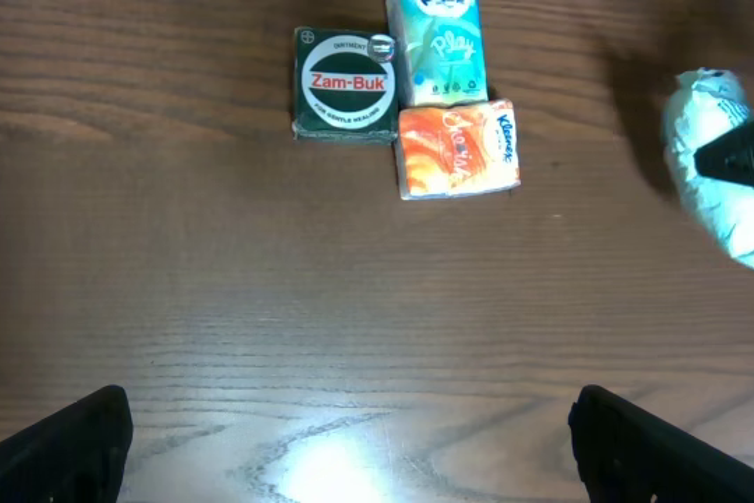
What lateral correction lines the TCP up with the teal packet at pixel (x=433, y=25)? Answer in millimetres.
For the teal packet at pixel (x=433, y=25): 50mm to the right.
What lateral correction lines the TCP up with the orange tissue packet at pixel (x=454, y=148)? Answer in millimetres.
For the orange tissue packet at pixel (x=454, y=148): 64mm to the right.
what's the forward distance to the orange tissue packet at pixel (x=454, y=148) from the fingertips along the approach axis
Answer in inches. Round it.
Approximately 8in.
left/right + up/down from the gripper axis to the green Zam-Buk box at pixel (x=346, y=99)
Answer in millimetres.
In the gripper's own frame, pointing the fingers straight at the green Zam-Buk box at pixel (x=346, y=99) calls for a shift of 1mm to the left and 35mm up.
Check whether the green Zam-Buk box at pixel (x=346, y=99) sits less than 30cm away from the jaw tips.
Yes
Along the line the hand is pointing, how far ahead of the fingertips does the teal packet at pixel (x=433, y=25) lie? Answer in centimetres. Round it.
Approximately 23cm.
